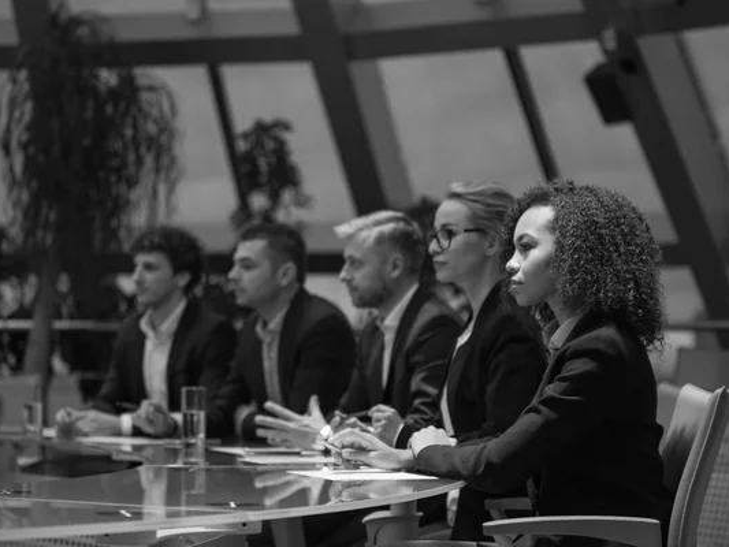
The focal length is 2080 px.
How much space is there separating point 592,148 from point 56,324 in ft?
15.3

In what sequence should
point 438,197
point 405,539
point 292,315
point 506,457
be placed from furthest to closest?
point 438,197 > point 292,315 > point 405,539 > point 506,457

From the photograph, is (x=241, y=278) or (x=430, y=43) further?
(x=430, y=43)

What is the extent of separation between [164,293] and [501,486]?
3.70m

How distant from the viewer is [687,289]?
1623cm

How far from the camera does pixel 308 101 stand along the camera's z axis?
16.1 meters

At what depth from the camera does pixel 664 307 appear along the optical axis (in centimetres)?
421

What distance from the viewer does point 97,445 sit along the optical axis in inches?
221

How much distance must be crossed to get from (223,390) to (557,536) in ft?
10.2

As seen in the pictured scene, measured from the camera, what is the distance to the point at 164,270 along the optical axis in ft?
24.7

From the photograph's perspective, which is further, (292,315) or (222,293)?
(222,293)

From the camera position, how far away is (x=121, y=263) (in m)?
12.8

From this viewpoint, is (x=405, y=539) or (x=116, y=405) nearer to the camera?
(x=405, y=539)

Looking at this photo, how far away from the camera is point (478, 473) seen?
3.93 m

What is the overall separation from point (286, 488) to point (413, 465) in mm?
485

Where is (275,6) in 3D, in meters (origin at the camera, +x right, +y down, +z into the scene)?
(-0.63, -1.90, 14.74)

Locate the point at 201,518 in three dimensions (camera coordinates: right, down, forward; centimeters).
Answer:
(-26, 39, 326)

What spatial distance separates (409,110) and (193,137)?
1930 millimetres

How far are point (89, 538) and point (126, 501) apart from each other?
1205 mm

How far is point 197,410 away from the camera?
5574 millimetres

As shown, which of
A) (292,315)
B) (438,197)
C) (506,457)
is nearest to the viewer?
(506,457)

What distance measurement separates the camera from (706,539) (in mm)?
5114

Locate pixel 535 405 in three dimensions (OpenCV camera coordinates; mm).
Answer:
(320, 247, 3886)
